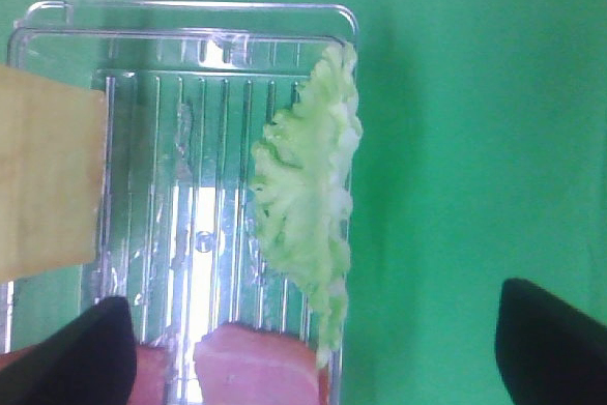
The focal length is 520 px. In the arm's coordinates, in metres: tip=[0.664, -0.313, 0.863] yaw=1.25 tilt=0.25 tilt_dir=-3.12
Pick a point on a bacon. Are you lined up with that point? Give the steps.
Bacon: pixel (265, 391)
Where the gripper would land: (319, 240)
Offset right in the picture ≈ -0.025 m
Offset up in the picture ≈ -0.076 m
Picture right, in the arm's axes = (cos(yaw), sin(yaw)) = (cos(1.25), sin(1.25)) = (0.315, 0.949)
Picture up, in the arm's axes = (-sin(yaw), cos(yaw)) = (-0.949, 0.315)
Move = offset right · picture right + offset up · picture up = -0.025 · (0.315, 0.949) + (-0.076) · (-0.949, 0.315) = (0.064, -0.048) m
Target = tip + move = (0.664, -0.313) + (0.064, -0.048) = (0.728, -0.361) m
Distance to move = √(0.064² + (-0.048)²) = 0.080 m
Lined up (within 0.02 m)? 0.080 ≥ 0.02, so no
